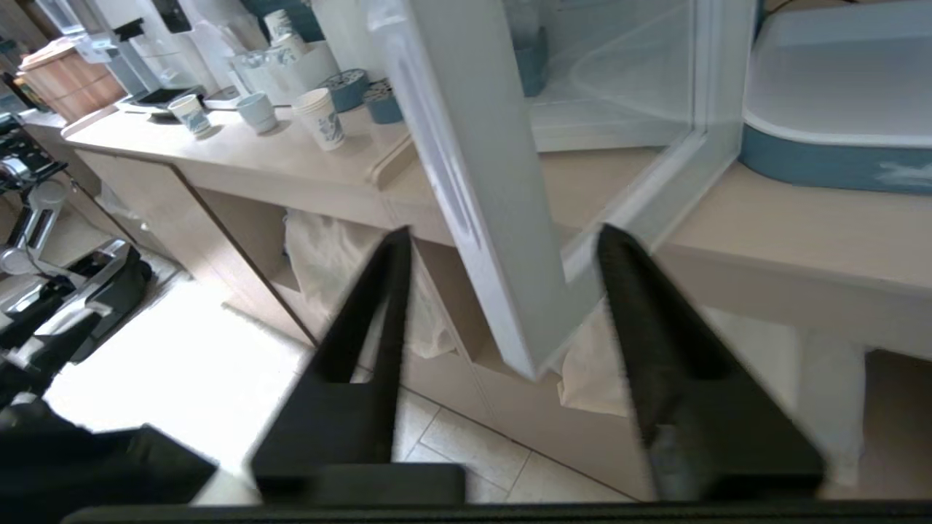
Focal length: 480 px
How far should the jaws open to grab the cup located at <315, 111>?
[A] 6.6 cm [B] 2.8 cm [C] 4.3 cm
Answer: A
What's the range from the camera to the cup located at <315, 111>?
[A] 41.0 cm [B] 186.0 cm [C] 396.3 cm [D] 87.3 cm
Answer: D
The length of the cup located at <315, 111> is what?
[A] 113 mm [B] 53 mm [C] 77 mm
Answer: A
